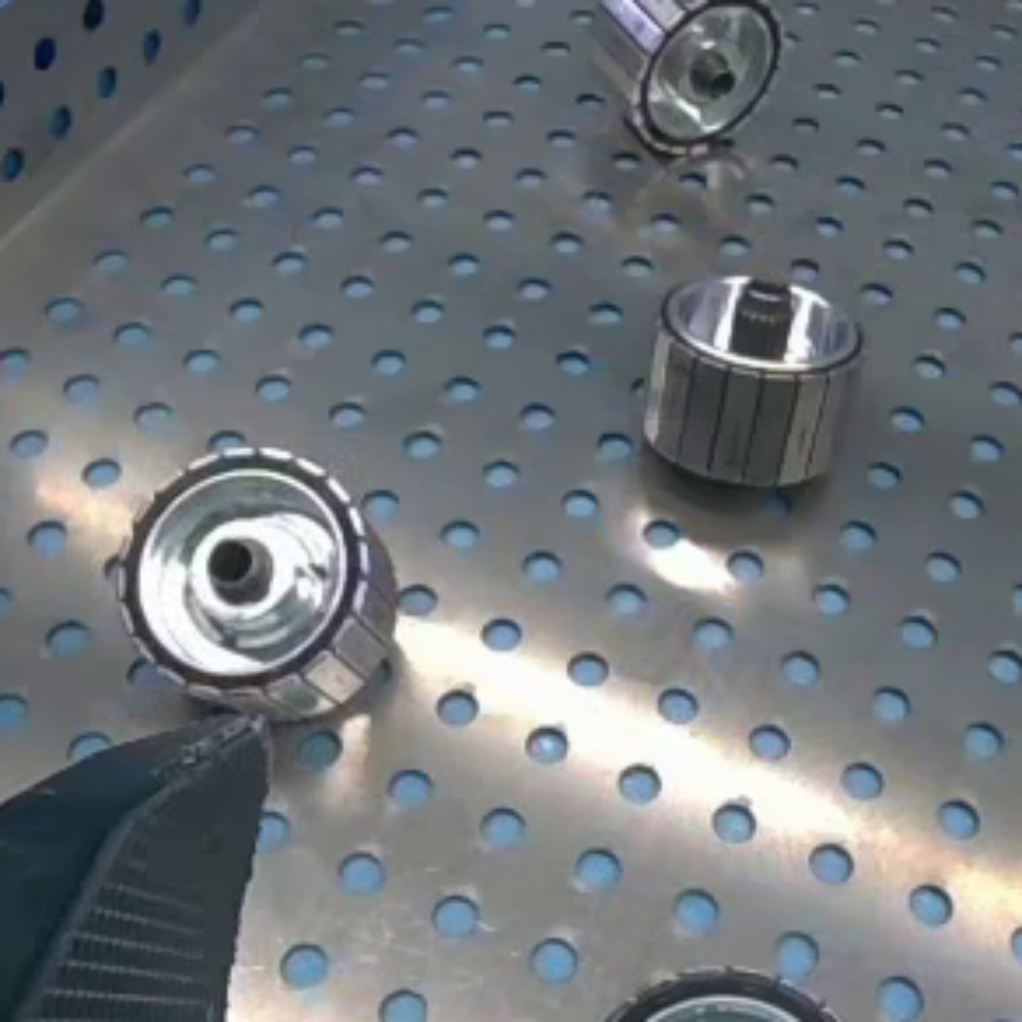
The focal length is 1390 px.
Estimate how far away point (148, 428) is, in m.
0.263
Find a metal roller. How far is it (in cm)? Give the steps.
Location: (754, 372)
Opposite edges: (732, 481), (772, 282)
Size in the image = √((772 - 732)² + (481 - 282)²) = 203 px
Actual size ≈ 3.6 cm
Distance from the camera = focal length · actual size / size in the image = 1390 · 3.6 / 203 = 24.7 cm
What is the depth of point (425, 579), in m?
0.248
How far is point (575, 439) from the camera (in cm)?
27.1
